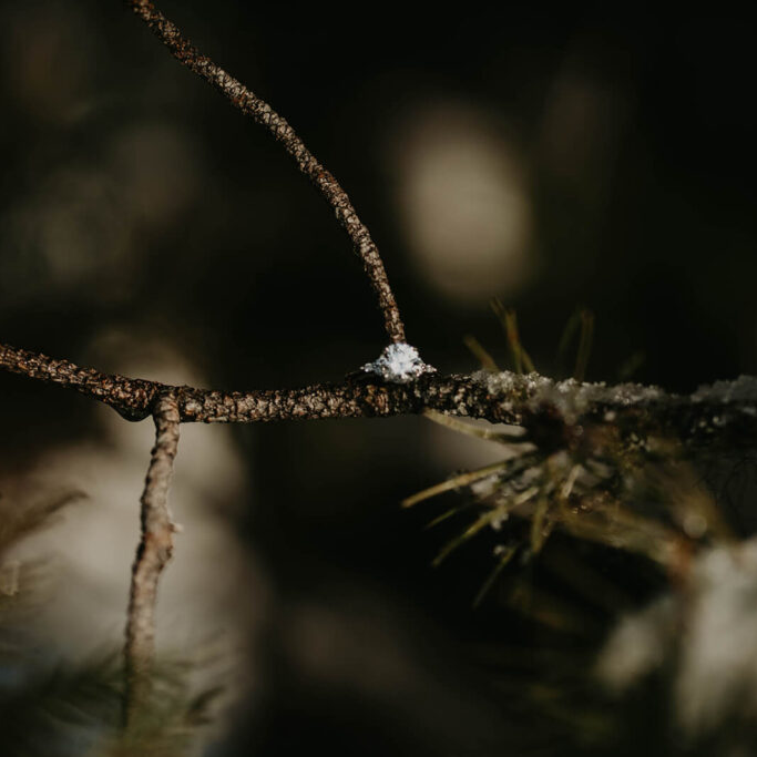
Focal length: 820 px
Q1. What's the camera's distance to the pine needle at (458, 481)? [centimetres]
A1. About 13.1 centimetres.

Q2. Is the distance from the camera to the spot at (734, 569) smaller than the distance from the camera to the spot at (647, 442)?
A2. Yes.

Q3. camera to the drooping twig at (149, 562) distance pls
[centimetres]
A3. Somewhere near 12.0 centimetres.

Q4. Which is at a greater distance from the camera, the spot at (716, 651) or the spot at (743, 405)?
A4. That's the spot at (743, 405).

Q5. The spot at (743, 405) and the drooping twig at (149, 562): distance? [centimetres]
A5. Roughly 9.9 centimetres.

